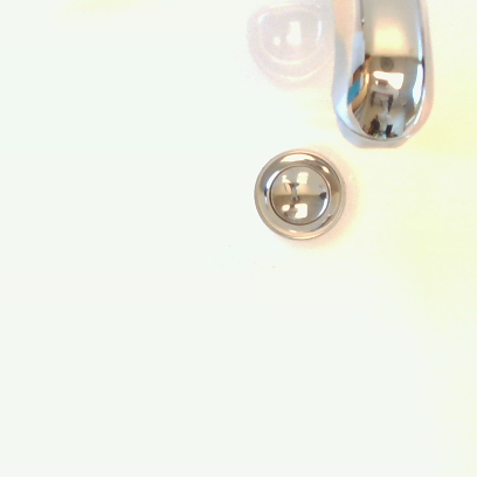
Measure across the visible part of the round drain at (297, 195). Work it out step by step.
True size ~ 4.4 cm
Endpoints: (255, 195), (343, 195)
Size in the image = 343 - 255 = 88 px
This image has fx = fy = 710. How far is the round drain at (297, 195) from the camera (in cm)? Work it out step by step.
Distance from the camera = focal length * true size / size in the image = 710 * 4.4 / 88 = 35.5 cm
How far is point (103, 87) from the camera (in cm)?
37.3
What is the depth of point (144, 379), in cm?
36.0
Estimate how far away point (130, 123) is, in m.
0.37
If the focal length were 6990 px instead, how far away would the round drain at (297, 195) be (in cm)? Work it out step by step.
Distance from the camera = focal length * true size / size in the image = 6990 * 4.4 / 88 = 349.5 cm
